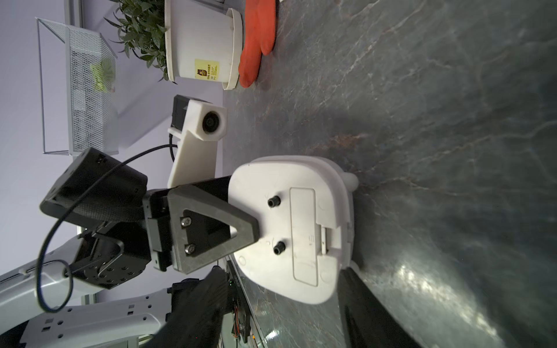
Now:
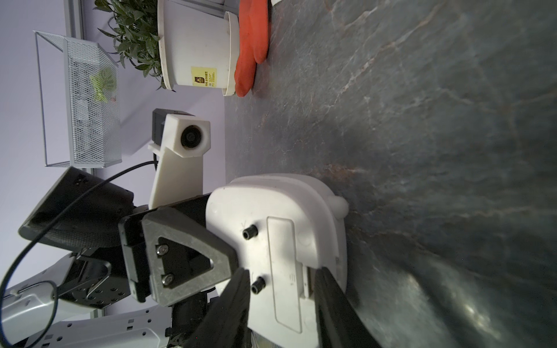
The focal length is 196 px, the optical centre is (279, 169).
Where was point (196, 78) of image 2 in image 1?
[199, 71]
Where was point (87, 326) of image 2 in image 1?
[87, 311]
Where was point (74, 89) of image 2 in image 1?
[74, 79]
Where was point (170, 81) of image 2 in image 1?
[173, 72]
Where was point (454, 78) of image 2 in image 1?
[439, 50]
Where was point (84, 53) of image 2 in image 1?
[85, 43]
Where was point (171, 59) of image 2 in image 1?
[176, 51]
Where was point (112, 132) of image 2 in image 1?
[110, 123]
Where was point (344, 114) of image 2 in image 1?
[349, 90]
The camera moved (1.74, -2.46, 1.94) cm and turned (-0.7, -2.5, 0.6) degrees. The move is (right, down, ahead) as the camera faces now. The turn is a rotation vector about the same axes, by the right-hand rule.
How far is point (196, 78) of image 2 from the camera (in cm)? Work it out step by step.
Match in image 1: (199, 71)
Lens distortion: small, but non-square pixels can throw off triangulation
Estimated depth ≈ 41.2 cm
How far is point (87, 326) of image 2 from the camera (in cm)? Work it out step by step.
Match in image 1: (87, 311)
Lens distortion: small, but non-square pixels can throw off triangulation
Estimated depth ≈ 34.9 cm
